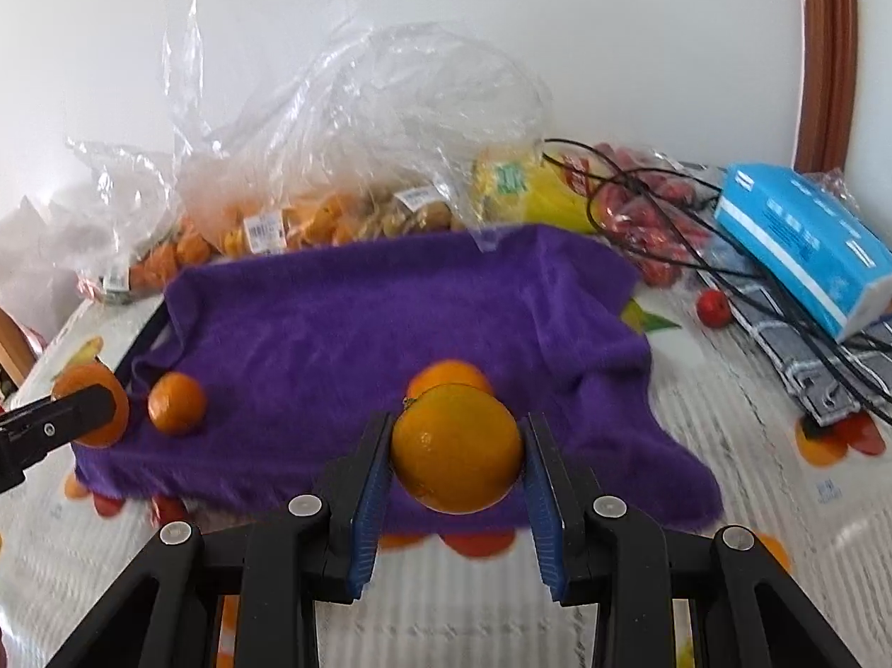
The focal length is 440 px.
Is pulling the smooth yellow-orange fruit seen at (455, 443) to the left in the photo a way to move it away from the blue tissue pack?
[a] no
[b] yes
b

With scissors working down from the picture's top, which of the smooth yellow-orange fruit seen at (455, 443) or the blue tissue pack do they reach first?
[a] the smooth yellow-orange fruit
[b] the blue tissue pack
b

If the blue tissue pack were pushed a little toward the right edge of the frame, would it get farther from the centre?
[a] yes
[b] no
a

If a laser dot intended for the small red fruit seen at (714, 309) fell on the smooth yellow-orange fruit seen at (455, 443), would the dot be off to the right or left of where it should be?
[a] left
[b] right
a

